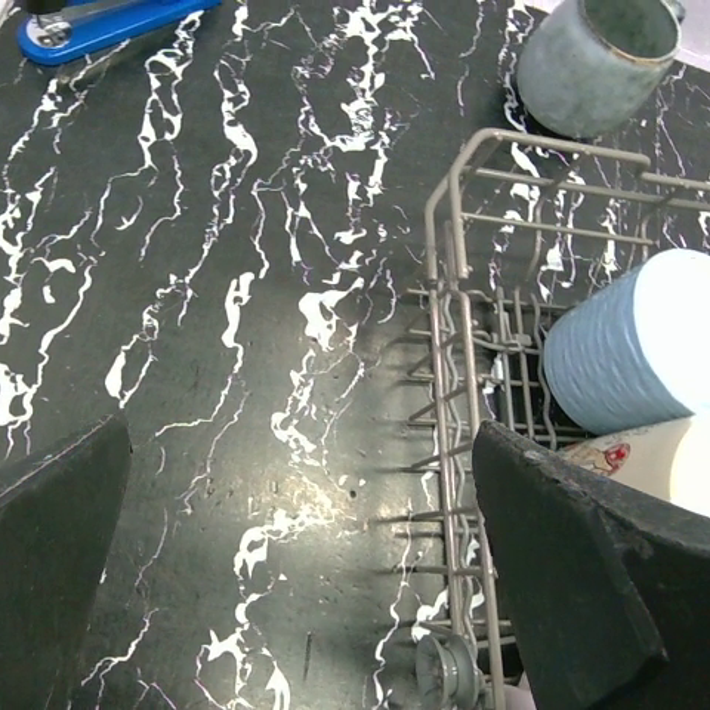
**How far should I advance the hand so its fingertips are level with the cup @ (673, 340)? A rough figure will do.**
Approx. 0.12 m.

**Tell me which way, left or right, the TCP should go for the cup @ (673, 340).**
Right, no doubt.

